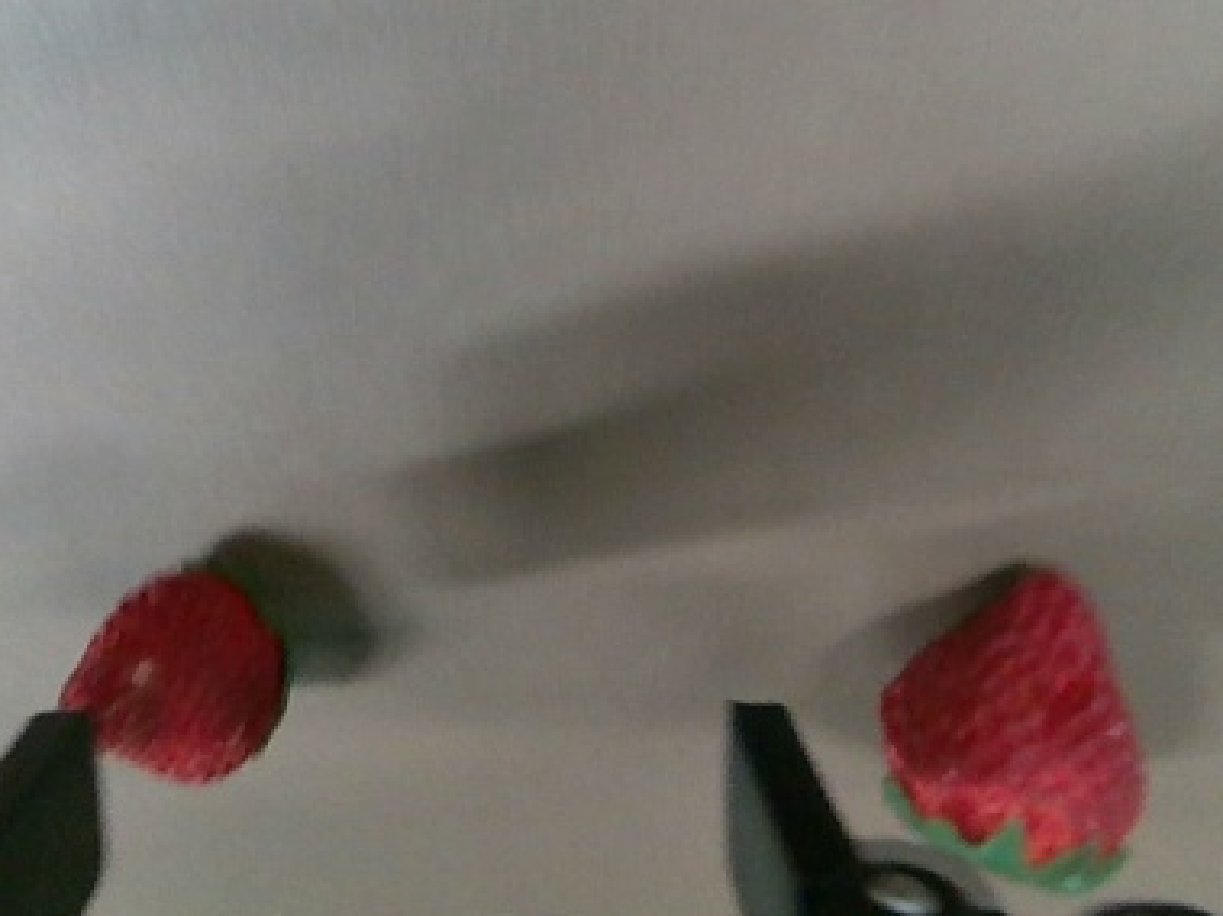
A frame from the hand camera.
For the red strawberry at pixel [1014, 753], the width is 0.031 m.
The red strawberry at pixel [1014, 753] sits 0.156 m from the camera.
